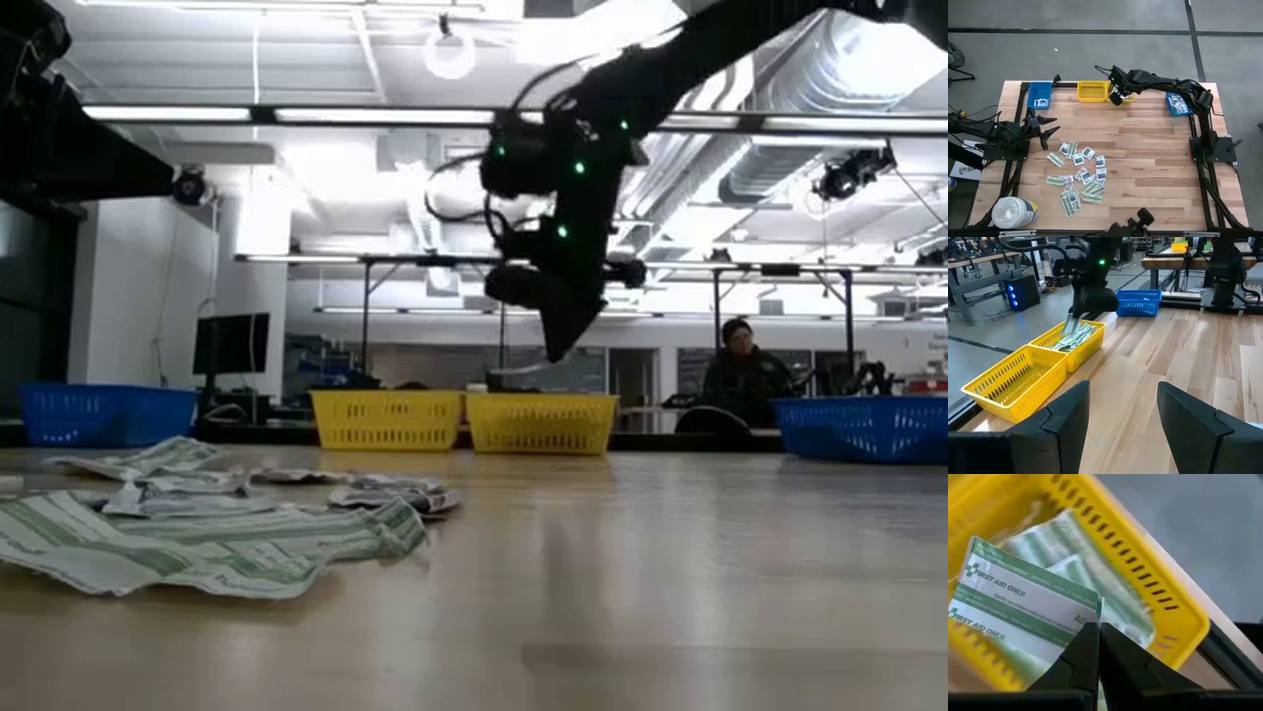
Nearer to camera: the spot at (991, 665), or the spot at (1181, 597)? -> The spot at (991, 665)
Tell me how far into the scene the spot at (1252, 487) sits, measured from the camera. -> 107.6 cm
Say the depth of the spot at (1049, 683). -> 5.9 cm
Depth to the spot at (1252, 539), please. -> 105.4 cm
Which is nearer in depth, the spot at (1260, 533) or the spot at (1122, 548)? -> The spot at (1122, 548)
